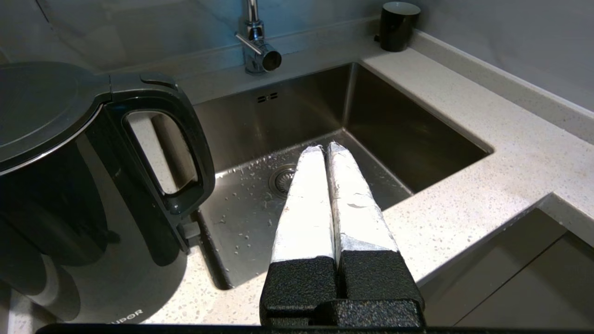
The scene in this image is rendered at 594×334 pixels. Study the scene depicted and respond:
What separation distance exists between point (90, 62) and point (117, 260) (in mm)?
486

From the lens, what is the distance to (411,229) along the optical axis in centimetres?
40.1

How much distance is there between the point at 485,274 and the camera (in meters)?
0.644

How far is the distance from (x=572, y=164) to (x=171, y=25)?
76.8 centimetres

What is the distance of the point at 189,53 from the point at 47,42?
0.239 metres

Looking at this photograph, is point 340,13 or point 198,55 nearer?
point 198,55

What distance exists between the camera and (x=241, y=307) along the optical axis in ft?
1.077

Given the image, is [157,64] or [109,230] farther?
[157,64]

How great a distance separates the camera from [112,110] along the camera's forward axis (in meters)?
0.213

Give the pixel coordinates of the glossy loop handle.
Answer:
[185, 138]

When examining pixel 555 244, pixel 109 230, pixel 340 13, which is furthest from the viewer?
pixel 340 13

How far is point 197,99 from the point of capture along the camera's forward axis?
0.613m

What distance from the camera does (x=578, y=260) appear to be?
469 millimetres

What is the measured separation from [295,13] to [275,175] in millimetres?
389

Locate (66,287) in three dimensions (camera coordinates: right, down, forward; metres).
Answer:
(-0.186, 0.093, 0.237)

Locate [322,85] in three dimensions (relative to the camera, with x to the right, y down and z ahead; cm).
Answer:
(6.0, -21.1, 74.9)

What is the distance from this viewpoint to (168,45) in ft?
2.013

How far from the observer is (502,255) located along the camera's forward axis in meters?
0.588
